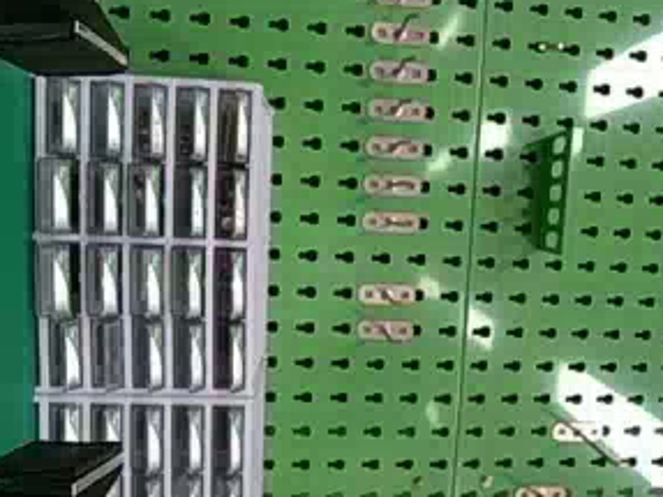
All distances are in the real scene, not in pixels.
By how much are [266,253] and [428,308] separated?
0.270 meters

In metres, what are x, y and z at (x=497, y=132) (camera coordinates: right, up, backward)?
(0.264, 0.183, -0.774)

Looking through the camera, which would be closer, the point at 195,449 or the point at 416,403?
the point at 195,449

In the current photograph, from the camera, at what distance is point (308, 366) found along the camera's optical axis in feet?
2.677

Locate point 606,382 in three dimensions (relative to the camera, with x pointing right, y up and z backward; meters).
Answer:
(0.470, -0.229, -0.811)

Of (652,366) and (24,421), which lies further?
(652,366)

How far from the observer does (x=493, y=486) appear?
82.1cm

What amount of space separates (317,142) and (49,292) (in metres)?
0.422

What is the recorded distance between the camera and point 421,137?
2.537 feet

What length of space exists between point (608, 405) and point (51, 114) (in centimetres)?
92.6

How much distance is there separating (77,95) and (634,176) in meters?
0.810

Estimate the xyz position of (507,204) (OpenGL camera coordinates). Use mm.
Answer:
(282, 70, -783)

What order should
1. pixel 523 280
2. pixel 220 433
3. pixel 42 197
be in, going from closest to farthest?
pixel 42 197
pixel 220 433
pixel 523 280

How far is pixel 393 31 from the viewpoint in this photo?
0.760m

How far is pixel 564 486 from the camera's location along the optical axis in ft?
2.704

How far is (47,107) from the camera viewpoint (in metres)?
0.589

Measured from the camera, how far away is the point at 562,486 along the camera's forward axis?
2.704ft

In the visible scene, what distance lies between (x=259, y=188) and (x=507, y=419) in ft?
1.816

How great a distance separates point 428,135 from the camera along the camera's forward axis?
773mm

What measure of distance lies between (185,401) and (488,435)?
1.649ft

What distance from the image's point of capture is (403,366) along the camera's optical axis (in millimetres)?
808

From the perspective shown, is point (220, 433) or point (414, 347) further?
point (414, 347)

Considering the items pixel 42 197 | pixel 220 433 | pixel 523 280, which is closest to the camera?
pixel 42 197
